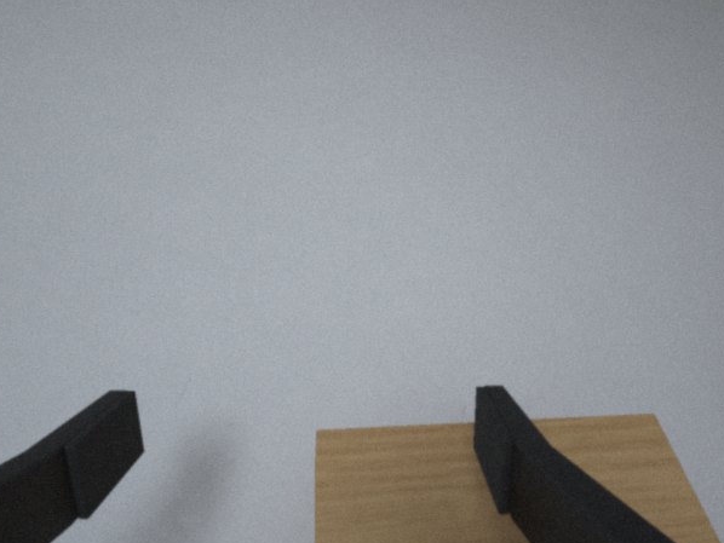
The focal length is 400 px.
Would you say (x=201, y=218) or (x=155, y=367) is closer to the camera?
(x=155, y=367)

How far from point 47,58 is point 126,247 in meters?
0.199

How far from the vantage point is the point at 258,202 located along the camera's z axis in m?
0.220

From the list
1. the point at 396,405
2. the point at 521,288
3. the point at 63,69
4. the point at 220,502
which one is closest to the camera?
the point at 220,502

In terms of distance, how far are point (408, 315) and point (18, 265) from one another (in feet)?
0.569

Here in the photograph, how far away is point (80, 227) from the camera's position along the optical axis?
19.7 centimetres

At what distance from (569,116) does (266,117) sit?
0.764ft

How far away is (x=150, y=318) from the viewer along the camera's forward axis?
17.1cm

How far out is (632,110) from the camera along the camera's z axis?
0.334 meters

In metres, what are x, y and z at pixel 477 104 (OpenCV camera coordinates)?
(0.090, -0.130, 0.312)

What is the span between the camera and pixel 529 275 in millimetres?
208

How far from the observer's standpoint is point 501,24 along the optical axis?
1.385ft

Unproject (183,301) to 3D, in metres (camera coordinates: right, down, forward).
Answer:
(-0.077, 0.013, 0.178)

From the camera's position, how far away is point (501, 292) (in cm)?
19.9

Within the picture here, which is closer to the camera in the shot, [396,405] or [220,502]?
[220,502]

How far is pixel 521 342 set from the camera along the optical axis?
0.597 feet

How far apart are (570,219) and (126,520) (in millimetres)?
252
